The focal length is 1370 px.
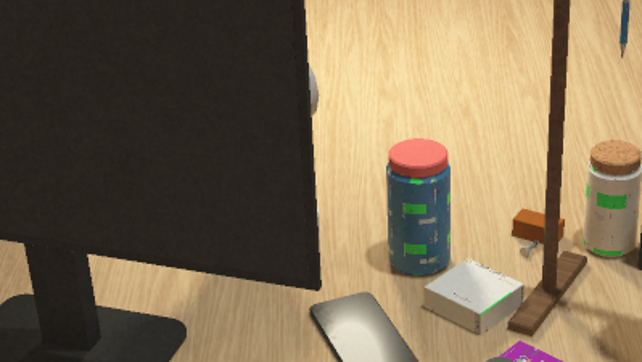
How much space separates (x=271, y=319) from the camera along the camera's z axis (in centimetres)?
151.7

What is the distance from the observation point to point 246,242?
1309 millimetres

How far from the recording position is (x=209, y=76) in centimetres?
122.9

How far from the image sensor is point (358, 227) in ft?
5.485

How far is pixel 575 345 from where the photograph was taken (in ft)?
4.741

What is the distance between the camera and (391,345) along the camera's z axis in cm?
145.1

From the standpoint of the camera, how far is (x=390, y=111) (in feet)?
6.340

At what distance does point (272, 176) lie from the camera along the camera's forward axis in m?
1.260

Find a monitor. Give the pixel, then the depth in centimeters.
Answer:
(41,102), 131.1 centimeters

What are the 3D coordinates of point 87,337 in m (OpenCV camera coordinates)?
(-0.242, 0.163, 1.460)
